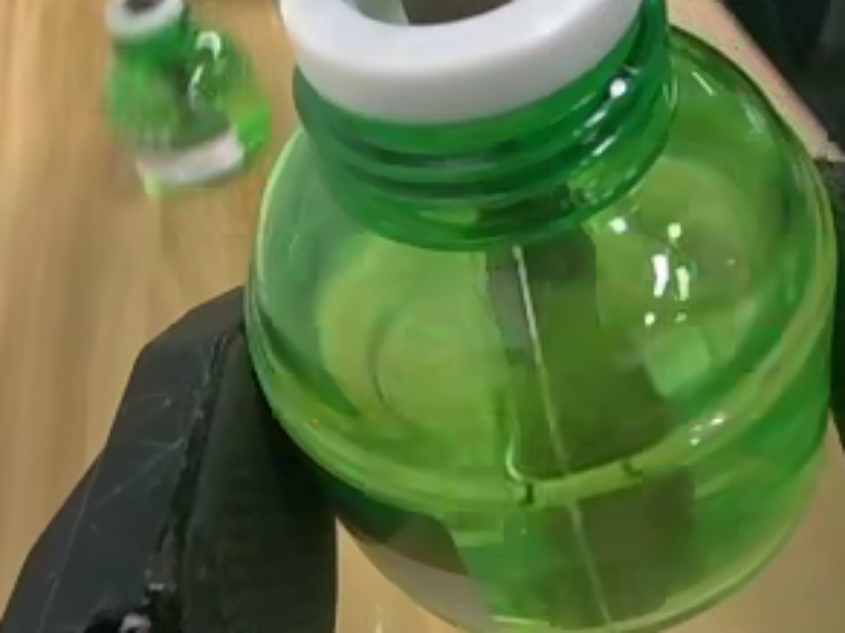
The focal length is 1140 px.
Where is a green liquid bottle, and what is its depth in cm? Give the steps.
Position in the image: (189, 114)
Edges: (137, 7), (222, 178)
Size in the image = sqrt((222 - 137)**2 + (178 - 7)**2) = 191 px
Actual size ~ 5.2 cm
Depth = focal length * actual size / size in the image = 1140 * 5.2 / 191 = 31.0 cm
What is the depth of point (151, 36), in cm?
30.0
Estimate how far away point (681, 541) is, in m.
0.081
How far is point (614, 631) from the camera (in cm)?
8.7
